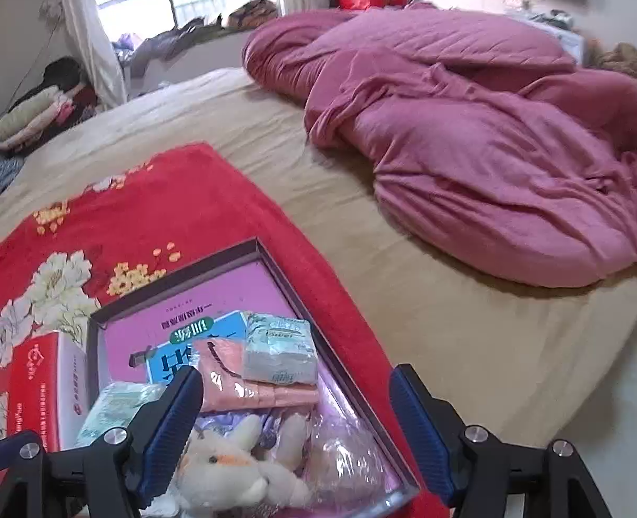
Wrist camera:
Input: What distance is there between point (275, 272) and the plush rabbit at (225, 469)?
a) 0.420 metres
b) 0.222 metres
Output: b) 0.222 metres
Input: Tell me how far into the scene point (250, 56) sits, measured from the camera.
a) 0.818 metres
b) 0.451 metres
Output: a) 0.818 metres
Input: How far is the plush rabbit at (225, 469) from me, looking through this camera?
a) 0.148 metres
b) 0.090 metres
c) 0.054 metres
Output: a) 0.148 metres
Input: Give the depth of point (275, 272) relative to the camera.
a) 0.578 metres
b) 0.344 metres
Output: b) 0.344 metres
